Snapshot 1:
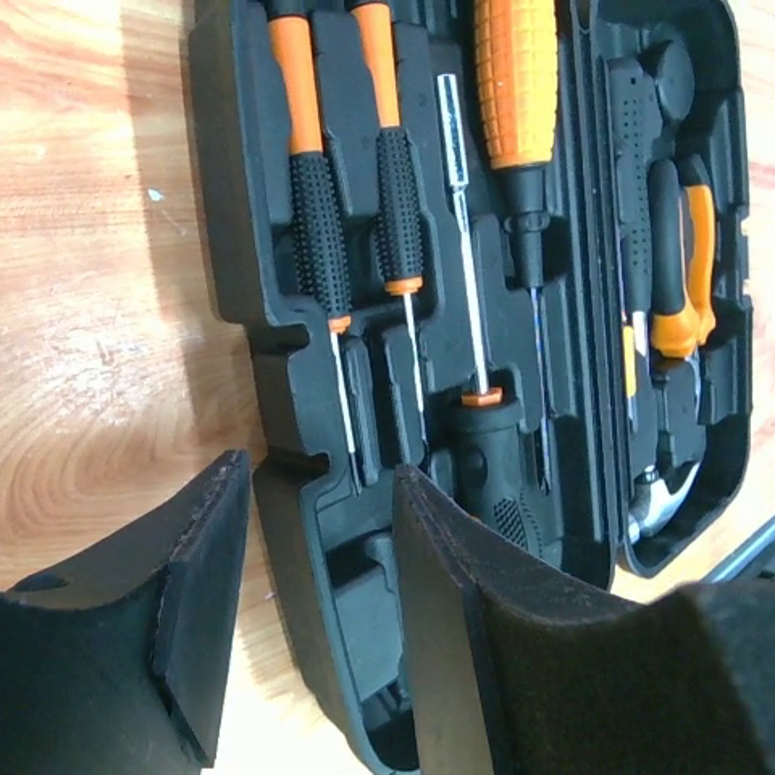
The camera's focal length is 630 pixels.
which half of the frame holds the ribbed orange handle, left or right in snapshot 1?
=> right
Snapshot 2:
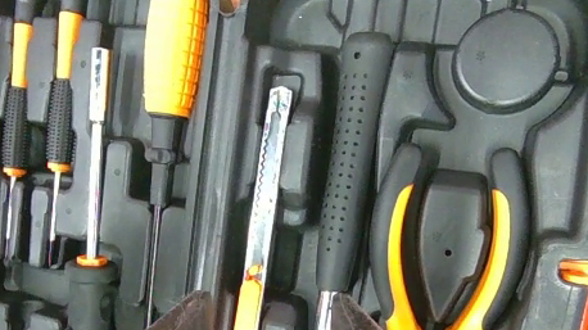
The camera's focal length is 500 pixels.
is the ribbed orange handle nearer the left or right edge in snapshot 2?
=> left
